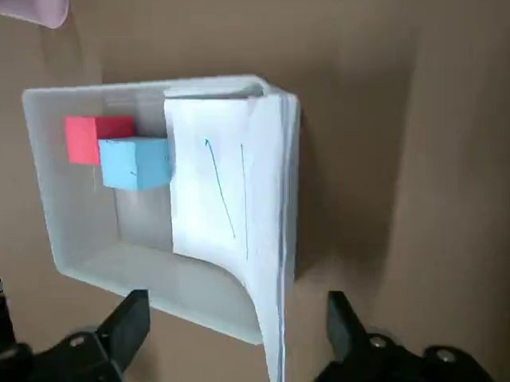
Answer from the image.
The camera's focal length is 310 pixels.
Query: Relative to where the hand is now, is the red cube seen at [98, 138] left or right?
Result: Left.
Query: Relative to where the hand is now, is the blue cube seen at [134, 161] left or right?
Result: Left.
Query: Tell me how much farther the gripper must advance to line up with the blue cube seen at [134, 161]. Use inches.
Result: 8.5 in in the pointing direction.
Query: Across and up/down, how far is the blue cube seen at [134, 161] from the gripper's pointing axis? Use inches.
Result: Move 5.5 in to the left and 2.5 in up.
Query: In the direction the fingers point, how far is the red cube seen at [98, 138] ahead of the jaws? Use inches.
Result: I'd say 9.4 in.
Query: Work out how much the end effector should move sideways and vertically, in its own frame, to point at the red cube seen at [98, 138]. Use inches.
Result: The sideways and vertical offset from the gripper's axis to the red cube seen at [98, 138] is 7.6 in to the left and 3.7 in up.
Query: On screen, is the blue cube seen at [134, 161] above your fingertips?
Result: Yes.
